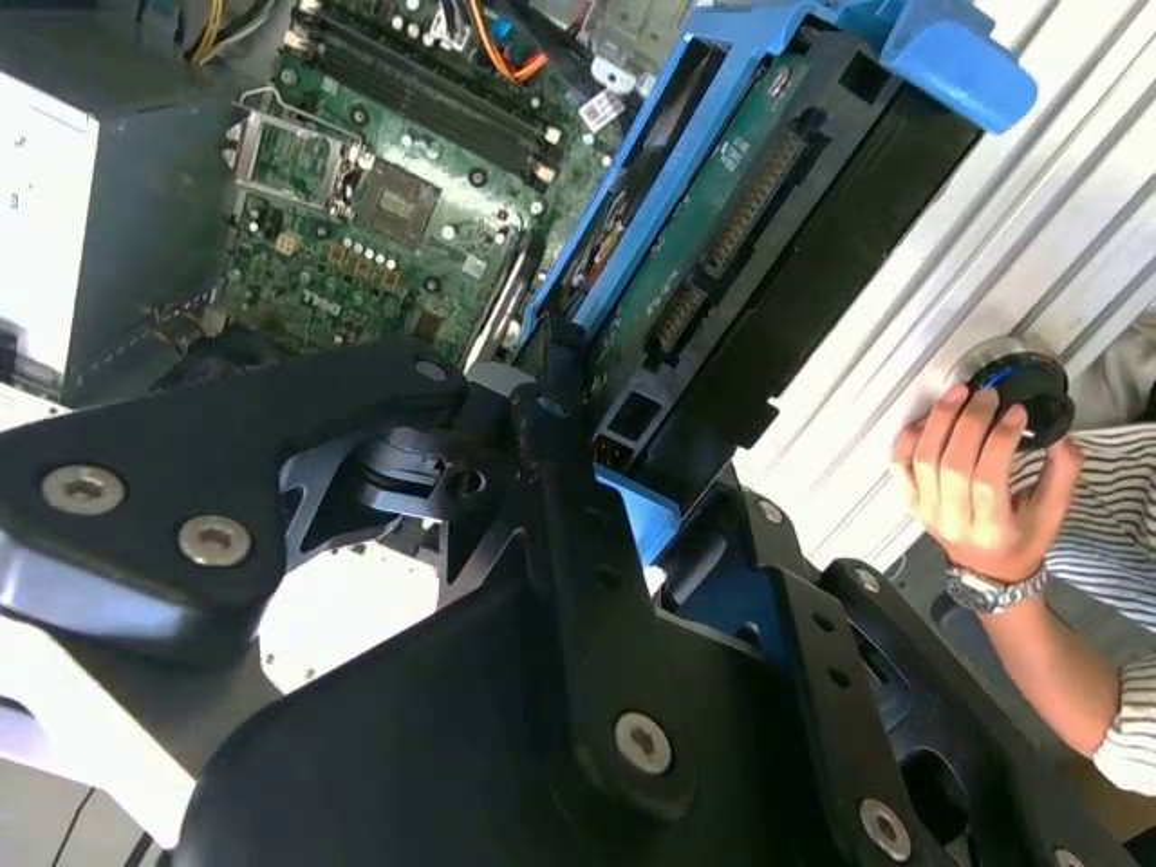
The width of the small square chip at column 394, row 199 is 45 millimetres.
Measured from the camera, the small square chip at column 394, row 199 is 433 millimetres away.
